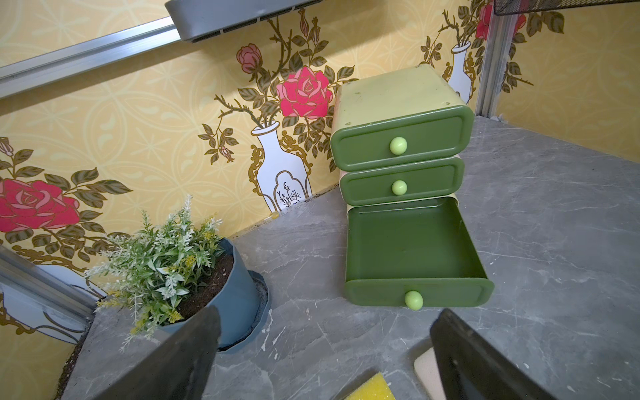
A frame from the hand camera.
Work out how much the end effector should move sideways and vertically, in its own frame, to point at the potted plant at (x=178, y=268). 17.8 centimetres to the left and 11.5 centimetres down
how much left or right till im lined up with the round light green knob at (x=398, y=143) 11.0 centimetres to the right
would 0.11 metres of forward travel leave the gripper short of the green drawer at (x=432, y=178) yes
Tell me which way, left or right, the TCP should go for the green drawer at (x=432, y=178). right
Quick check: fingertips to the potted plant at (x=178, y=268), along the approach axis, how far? 14.6 centimetres
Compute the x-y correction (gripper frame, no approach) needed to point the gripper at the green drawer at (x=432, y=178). 17.0 centimetres to the right and 4.8 centimetres down
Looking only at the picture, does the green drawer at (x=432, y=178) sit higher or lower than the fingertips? higher
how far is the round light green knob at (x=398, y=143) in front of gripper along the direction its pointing 25.3 centimetres
